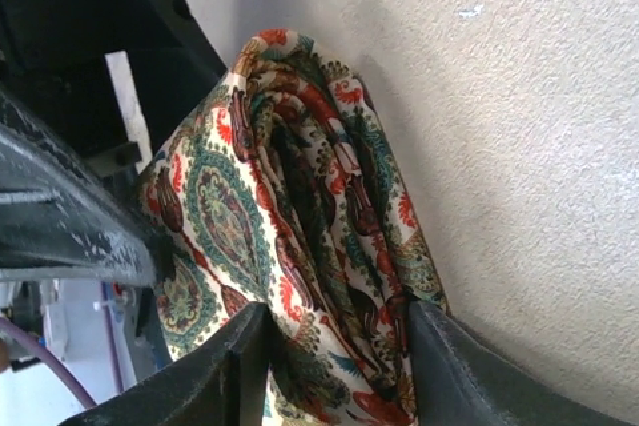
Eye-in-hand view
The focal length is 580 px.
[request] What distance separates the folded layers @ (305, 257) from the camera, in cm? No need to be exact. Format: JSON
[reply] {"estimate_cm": 13}
